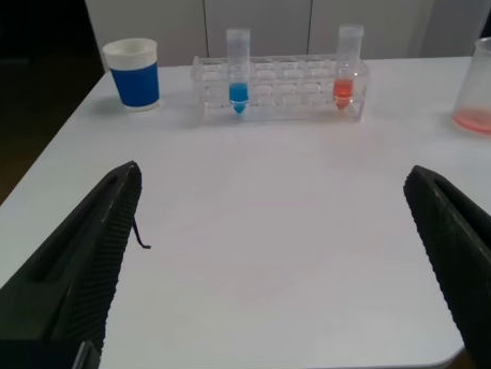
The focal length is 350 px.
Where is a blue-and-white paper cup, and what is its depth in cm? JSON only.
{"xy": [131, 53], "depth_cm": 52.6}
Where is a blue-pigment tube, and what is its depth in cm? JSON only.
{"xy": [238, 33], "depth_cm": 45.3}
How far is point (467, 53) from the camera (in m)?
1.237
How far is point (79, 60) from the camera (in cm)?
294.0
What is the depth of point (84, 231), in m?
0.087
